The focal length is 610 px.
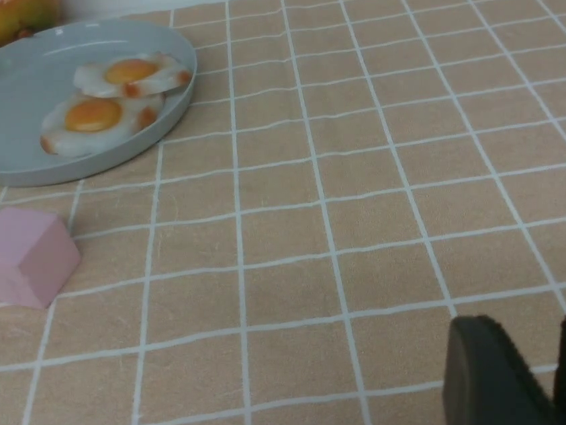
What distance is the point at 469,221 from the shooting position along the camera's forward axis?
31.3 centimetres

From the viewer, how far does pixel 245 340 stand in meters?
0.278

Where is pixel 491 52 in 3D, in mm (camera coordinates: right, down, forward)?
(145, -111, 425)

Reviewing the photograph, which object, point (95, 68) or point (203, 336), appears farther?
point (95, 68)

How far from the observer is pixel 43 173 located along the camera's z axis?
36.7cm

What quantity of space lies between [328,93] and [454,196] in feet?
0.415

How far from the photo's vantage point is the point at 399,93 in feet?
1.325

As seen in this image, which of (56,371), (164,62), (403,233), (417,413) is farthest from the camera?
(164,62)

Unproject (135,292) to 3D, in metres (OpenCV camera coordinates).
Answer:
(-0.075, 0.040, 0.307)

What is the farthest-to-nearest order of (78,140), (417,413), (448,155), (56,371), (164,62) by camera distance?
(164,62)
(78,140)
(448,155)
(56,371)
(417,413)

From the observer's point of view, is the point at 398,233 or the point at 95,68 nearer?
the point at 398,233

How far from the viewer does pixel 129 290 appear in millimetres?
308

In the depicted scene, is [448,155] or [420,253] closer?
[420,253]

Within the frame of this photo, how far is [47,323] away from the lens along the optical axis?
300mm

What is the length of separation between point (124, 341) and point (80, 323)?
2.7 cm

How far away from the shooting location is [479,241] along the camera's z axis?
0.996 feet

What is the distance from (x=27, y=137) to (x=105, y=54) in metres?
0.108

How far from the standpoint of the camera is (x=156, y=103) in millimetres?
415

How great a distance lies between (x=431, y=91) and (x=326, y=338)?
0.201 metres

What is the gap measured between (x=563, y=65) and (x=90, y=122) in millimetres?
315

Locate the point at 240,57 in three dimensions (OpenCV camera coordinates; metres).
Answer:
(-0.033, -0.117, 0.462)

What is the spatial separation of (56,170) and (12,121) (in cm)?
9.7

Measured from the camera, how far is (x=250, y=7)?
52.2cm
